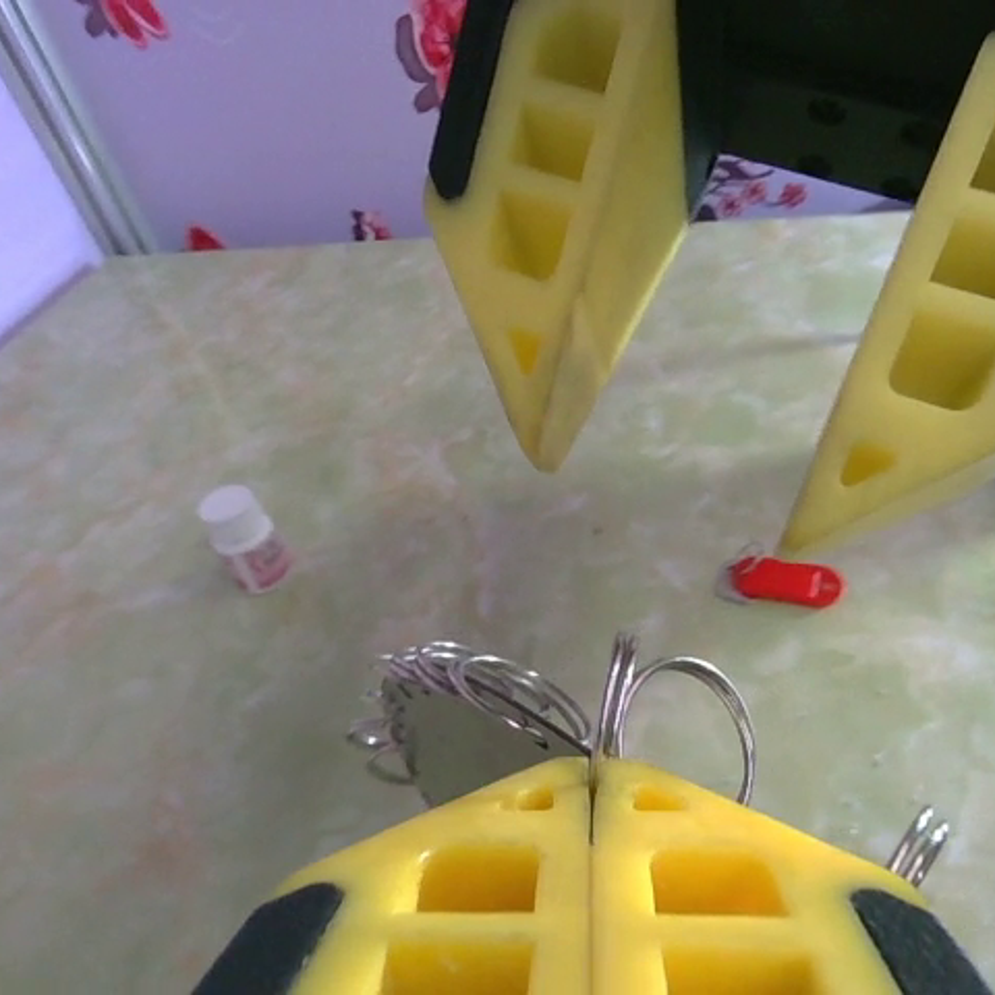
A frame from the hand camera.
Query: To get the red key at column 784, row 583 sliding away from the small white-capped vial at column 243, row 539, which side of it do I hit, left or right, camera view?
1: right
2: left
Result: 2
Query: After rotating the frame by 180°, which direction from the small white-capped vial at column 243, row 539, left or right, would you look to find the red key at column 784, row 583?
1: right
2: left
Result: 2
